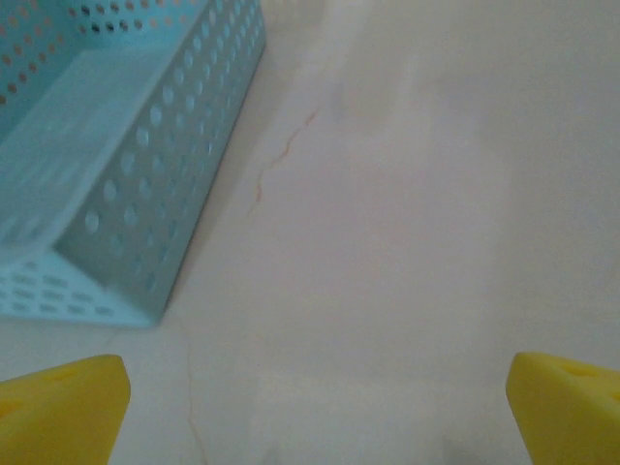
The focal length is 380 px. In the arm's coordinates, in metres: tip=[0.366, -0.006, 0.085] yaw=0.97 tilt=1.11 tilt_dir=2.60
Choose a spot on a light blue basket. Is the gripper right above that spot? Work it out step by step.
Light blue basket: pixel (123, 92)
Spot straight below the gripper: (340, 429)
Error right in the image: about -0.164 m
Error up in the image: about 0.252 m
Image right, in the arm's axes = (cos(yaw), sin(yaw)) = (cos(0.97), sin(0.97)) = (0.565, 0.825)
Image up, in the arm's axes = (-sin(yaw), cos(yaw)) = (-0.825, 0.565)
Move = error right * image right + error up * image up = -0.164 * (0.565, 0.825) + 0.252 * (-0.825, 0.565) = (-0.301, 0.007) m
New position = tip + move = (0.366, -0.006) + (-0.301, 0.007) = (0.065, 0.001) m
Length of the move = sqrt((-0.301)^2 + 0.007^2) = 0.301 m
Lined up (within 0.02 m)? 0.301 >= 0.02, so no
